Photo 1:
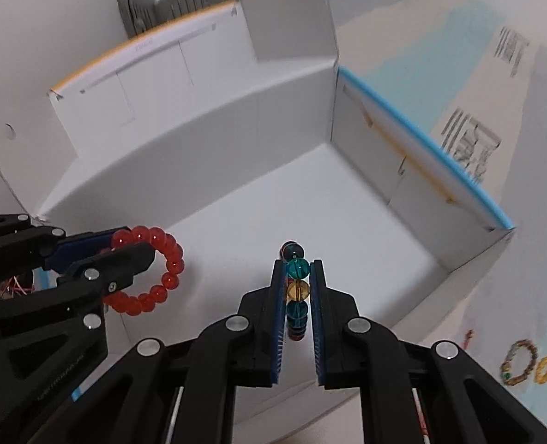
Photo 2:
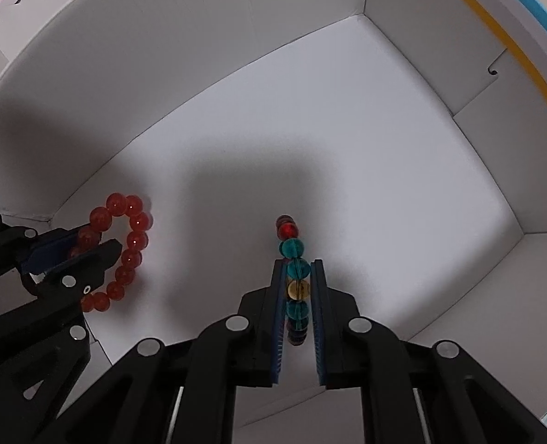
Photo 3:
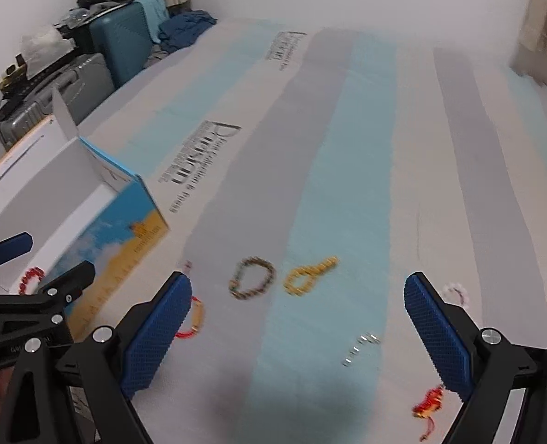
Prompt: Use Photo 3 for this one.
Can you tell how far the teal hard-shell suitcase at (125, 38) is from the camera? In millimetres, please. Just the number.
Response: 796

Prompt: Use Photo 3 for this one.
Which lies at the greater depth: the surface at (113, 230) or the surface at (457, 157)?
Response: surface at (457, 157)

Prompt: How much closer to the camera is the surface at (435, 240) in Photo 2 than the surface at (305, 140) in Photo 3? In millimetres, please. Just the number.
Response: 398

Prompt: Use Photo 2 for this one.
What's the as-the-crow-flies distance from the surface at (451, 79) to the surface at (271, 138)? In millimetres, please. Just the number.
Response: 129

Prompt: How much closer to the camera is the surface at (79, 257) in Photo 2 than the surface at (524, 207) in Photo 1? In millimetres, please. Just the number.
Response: 186

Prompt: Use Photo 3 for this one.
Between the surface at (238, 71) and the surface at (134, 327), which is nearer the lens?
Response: surface at (134, 327)

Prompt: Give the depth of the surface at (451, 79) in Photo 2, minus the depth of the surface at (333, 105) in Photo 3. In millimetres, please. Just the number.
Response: -499

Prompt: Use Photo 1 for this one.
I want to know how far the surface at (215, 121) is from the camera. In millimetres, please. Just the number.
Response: 242

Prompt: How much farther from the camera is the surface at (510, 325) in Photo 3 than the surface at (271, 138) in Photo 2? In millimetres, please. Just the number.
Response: 108

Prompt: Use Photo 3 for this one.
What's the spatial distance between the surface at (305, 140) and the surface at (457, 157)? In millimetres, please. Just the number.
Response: 339

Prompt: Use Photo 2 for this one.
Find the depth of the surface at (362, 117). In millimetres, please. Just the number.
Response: 174

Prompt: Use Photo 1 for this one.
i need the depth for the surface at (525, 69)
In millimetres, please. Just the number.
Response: 458

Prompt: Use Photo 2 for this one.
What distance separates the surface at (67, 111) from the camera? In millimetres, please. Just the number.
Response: 127

